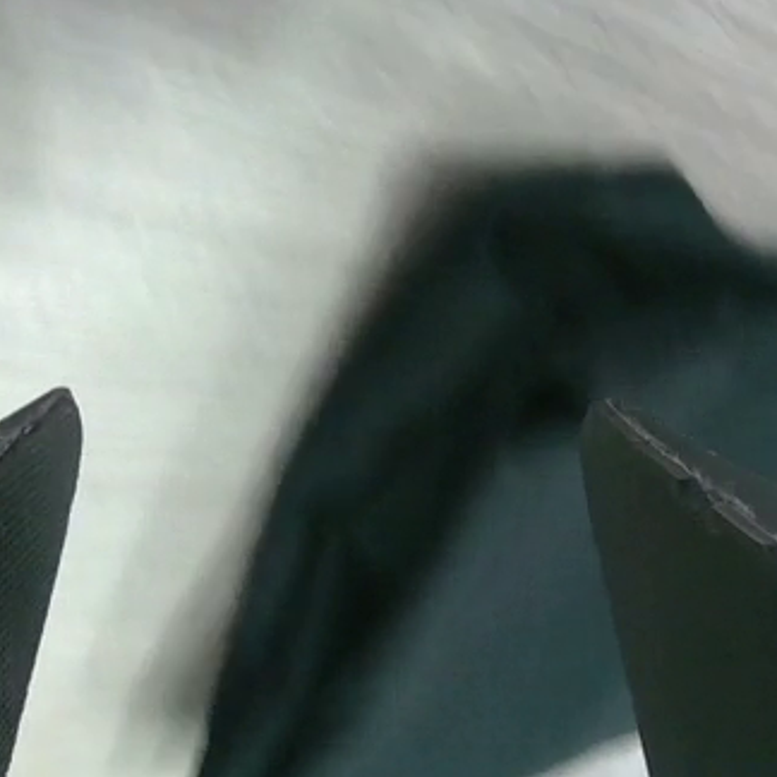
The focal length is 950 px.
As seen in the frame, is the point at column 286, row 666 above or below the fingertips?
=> below
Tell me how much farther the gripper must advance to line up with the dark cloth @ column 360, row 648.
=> 0.8in
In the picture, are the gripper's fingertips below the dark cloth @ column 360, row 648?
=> no
